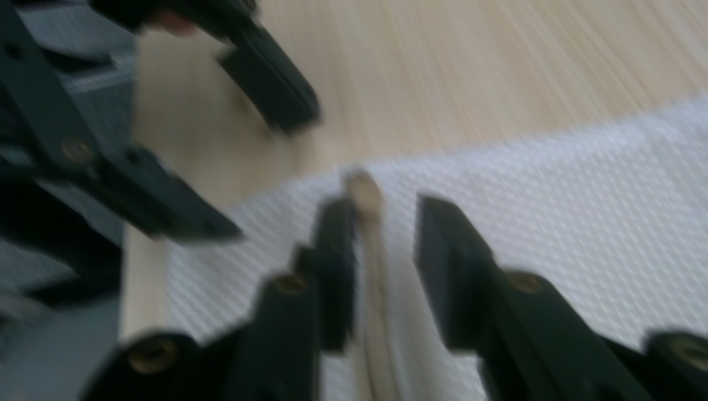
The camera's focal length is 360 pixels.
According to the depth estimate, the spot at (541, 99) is 147 mm from the camera.
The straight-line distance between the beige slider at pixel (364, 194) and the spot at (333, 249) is 61 mm.
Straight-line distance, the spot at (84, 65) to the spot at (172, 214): 980 mm.
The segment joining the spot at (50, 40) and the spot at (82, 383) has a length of 1101 mm.
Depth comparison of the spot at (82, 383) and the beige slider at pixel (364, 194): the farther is the spot at (82, 383).
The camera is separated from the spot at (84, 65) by 827 mm.
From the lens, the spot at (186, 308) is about 129 mm away.
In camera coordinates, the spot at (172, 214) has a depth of 95 mm.
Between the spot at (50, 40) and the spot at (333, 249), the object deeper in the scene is the spot at (50, 40).
